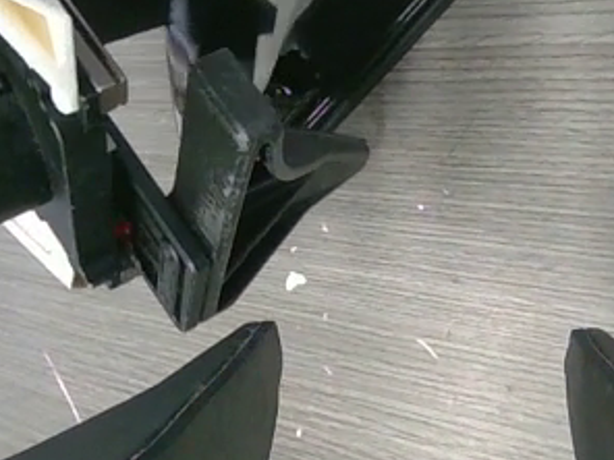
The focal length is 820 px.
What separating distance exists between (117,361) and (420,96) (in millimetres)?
213

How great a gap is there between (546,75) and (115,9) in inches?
5.23

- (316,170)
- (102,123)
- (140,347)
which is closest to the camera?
(102,123)

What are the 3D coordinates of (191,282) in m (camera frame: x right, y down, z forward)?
(-0.029, 0.014, 0.221)

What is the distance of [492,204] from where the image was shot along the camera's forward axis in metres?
0.267

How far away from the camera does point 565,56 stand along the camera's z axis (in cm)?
24.5

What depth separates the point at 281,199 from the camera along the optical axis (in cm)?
25.5

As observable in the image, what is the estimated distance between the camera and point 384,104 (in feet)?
0.958

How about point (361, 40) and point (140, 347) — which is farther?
point (140, 347)

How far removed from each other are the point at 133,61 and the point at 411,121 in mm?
151

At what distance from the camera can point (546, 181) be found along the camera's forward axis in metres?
0.254

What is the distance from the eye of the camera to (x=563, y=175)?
0.819 feet

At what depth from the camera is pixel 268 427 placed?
0.482 ft

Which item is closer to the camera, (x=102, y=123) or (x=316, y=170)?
(x=102, y=123)

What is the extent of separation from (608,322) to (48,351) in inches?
12.05

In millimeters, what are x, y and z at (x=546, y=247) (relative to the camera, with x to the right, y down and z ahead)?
(78, 6, 256)

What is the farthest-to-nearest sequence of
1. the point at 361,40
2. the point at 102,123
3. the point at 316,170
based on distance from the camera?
the point at 361,40 → the point at 316,170 → the point at 102,123

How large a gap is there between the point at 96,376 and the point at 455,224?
8.81 inches

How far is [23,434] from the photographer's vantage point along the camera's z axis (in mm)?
473

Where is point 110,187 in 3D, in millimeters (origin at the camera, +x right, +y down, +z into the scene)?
(-47, -10, 208)

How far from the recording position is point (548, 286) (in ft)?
0.842

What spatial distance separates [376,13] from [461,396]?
13.7 centimetres
